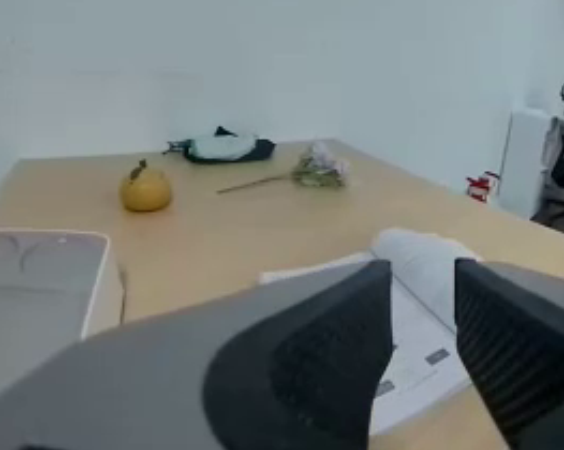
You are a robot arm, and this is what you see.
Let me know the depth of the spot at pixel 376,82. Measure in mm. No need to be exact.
1209
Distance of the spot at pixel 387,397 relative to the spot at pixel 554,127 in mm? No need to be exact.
2535
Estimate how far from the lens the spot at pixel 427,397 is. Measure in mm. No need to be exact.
309
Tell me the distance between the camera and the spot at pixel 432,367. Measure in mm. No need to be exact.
336
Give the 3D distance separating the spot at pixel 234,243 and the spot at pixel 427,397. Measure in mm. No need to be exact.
385
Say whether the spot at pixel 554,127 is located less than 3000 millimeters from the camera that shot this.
Yep.
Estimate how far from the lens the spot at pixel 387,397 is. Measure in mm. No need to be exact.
318
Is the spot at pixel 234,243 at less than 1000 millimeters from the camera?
Yep.
